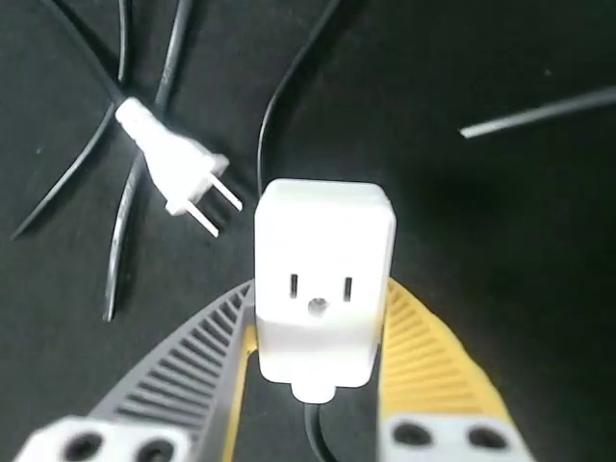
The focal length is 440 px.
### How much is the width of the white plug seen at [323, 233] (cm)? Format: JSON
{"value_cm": 3.2}

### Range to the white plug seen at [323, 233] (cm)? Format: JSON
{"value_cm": 10.2}

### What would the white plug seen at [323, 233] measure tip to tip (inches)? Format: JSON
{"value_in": 2.4}

